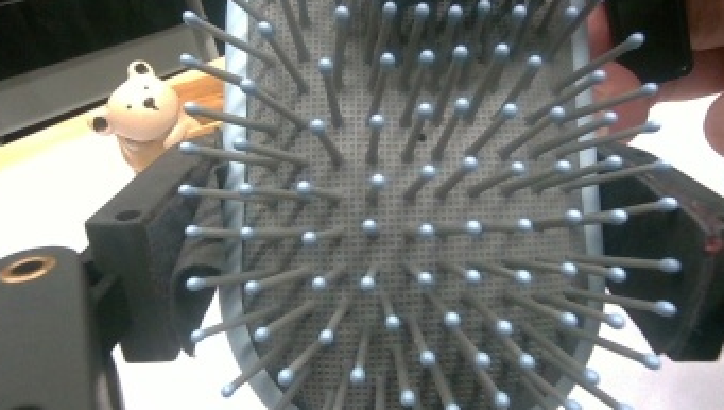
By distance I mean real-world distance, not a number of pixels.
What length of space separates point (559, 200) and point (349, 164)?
0.148 ft

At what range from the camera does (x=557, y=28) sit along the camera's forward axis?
0.10 metres

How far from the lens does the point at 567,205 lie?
0.314 feet

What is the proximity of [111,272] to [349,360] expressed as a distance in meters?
0.05

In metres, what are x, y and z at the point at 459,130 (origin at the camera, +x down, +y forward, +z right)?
(-0.017, 0.102, 0.022)

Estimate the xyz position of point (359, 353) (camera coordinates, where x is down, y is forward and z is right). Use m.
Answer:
(0.030, 0.095, 0.000)

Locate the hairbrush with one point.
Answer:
(402,228)

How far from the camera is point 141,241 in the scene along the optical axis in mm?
75

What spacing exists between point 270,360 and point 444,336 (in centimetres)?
3.6

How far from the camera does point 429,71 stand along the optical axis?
0.324ft

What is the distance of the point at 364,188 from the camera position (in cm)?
9.5

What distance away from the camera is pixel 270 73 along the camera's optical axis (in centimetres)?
10.8

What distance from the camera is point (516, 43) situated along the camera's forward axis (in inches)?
4.13

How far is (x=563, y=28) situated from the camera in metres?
0.10
